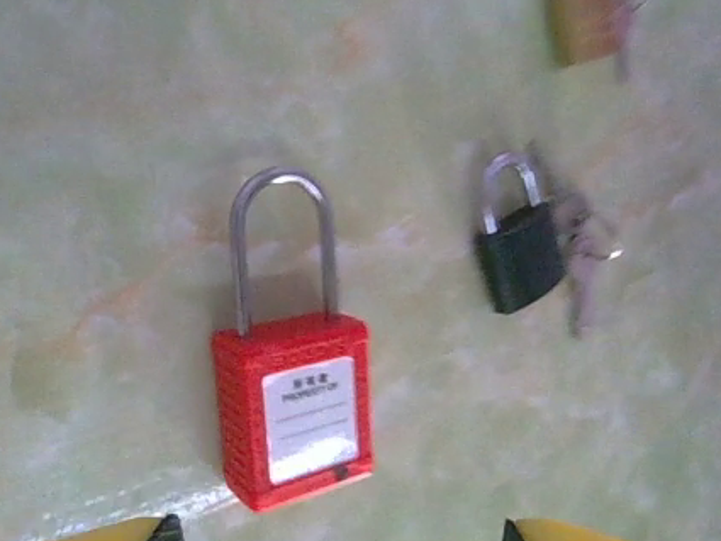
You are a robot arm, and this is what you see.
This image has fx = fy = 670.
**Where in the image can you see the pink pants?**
no pink pants in this image

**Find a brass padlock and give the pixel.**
(582, 16)

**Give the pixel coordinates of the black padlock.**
(521, 250)

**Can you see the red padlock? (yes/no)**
yes

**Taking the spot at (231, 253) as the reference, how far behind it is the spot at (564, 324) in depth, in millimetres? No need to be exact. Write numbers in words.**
eighty-two millimetres

